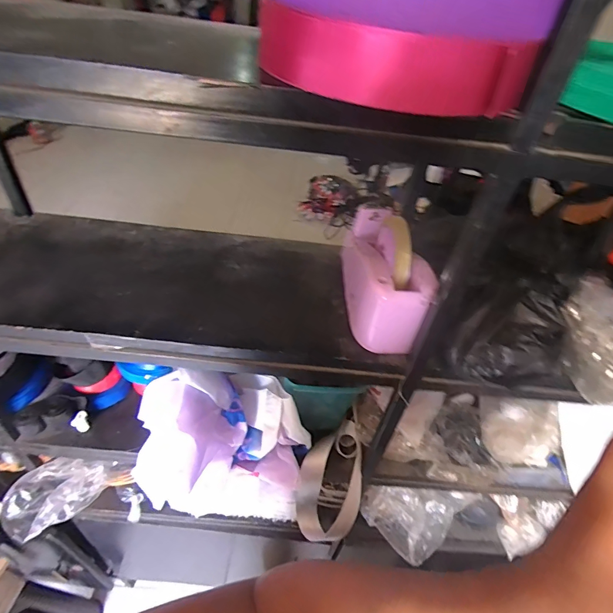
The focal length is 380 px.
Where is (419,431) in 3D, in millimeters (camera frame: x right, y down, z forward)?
(171, 189, 581)

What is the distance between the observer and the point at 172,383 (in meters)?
0.561

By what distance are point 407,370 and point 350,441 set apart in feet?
0.783

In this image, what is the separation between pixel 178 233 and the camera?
23.62 inches

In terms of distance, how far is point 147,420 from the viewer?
577 millimetres

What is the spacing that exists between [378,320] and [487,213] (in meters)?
0.168

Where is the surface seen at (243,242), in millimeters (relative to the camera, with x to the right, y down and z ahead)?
(-94, -97, 578)

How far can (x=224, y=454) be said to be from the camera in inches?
21.94

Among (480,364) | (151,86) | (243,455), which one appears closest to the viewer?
(151,86)

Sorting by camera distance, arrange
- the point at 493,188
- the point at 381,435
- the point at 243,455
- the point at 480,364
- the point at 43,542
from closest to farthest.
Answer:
the point at 493,188 < the point at 480,364 < the point at 381,435 < the point at 243,455 < the point at 43,542

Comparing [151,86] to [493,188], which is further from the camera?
[493,188]

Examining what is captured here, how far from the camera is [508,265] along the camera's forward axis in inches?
16.16

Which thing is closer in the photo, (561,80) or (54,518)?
(561,80)

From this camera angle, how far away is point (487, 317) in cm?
42.2

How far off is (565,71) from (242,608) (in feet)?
1.396

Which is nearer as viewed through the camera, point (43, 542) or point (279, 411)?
point (279, 411)

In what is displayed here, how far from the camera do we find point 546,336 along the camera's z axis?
410mm

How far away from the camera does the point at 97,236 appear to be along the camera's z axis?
0.535m

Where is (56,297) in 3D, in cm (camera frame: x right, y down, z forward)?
(-29.1, -1.1, 44.5)

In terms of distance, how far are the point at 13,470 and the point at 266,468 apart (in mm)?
512

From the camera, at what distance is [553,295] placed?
420mm

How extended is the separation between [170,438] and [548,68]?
632mm

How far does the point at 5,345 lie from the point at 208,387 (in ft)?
0.816
